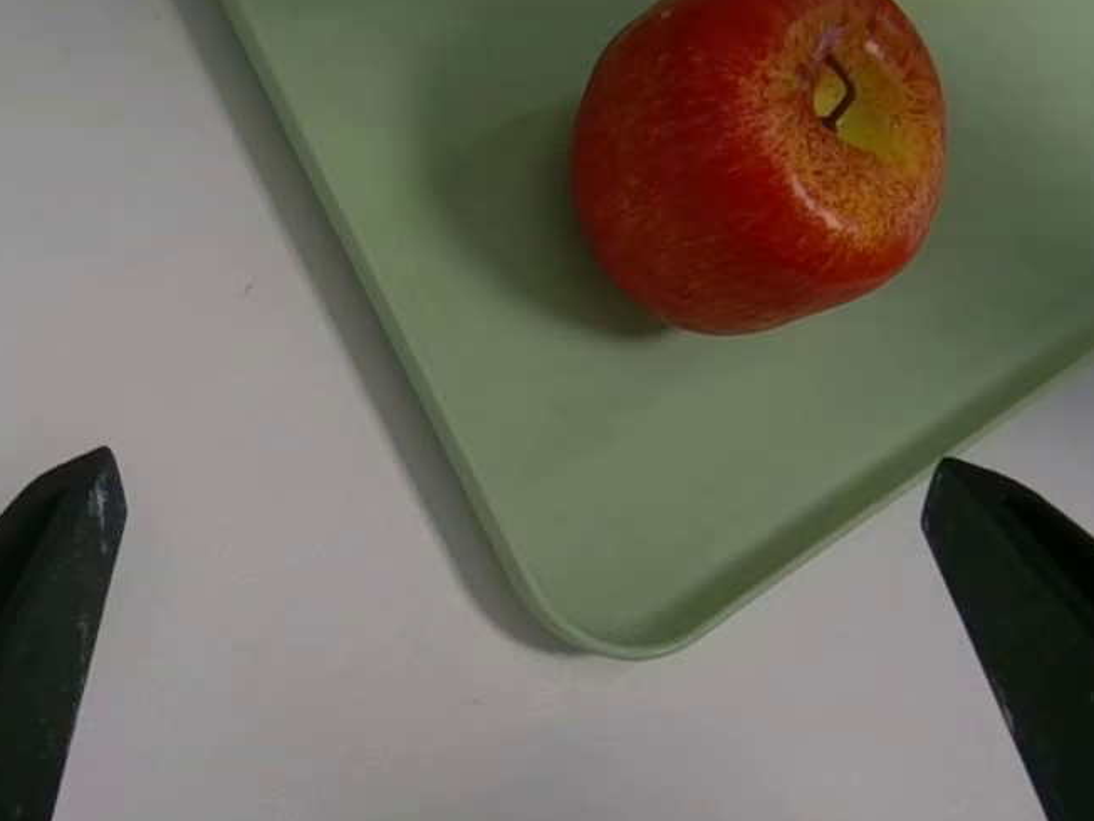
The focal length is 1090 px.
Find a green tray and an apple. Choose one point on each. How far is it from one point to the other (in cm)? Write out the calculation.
Green tray: at (673, 455), depth ~ 27.4 cm
Apple: at (762, 103), depth ~ 20.7 cm
Offset across the image ~ 6.4 cm
Depth offset = 27.4 - 20.7 = 6.7 cm
Total distance = sqrt(offset across the image**2 + depth offset**2) = sqrt(6.4**2 + 6.7**2) = 9.3 cm
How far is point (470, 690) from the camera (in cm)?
24.9
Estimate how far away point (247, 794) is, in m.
0.227
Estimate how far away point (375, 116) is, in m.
0.250
